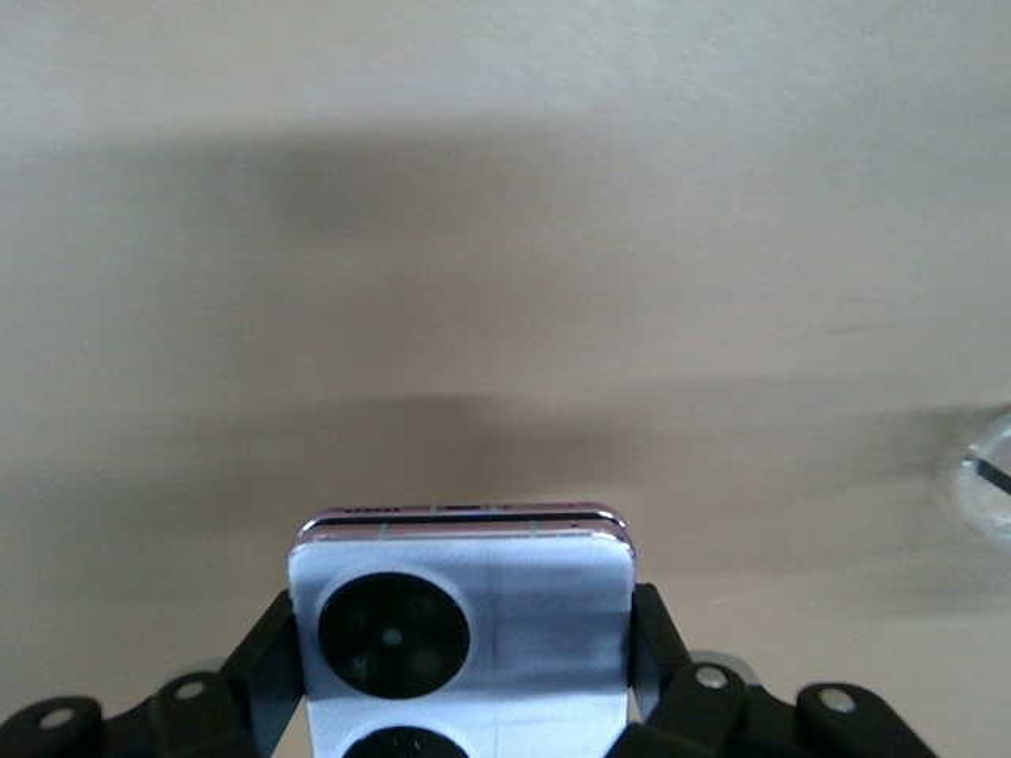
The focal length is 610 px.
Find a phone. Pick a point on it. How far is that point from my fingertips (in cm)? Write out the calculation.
Where the fingertips would meet: at (469, 603), depth ~ 16.4 cm
Phone: at (465, 627), depth ~ 12.5 cm
Ahead = object depth - fingertip depth = 12.5 - 16.4 = -3.9 cm
Right of the fingertips ~ 0.2 cm
Down from the fingertips ~ -0.9 cm
Total distance = sqrt(ahead**2 + right**2 + down**2) = sqrt((-3.9)**2 + 0.2**2 + (-0.9)**2) = 4.0 cm
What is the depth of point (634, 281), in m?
0.207
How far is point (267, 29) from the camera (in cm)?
17.7
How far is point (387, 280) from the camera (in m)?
0.207
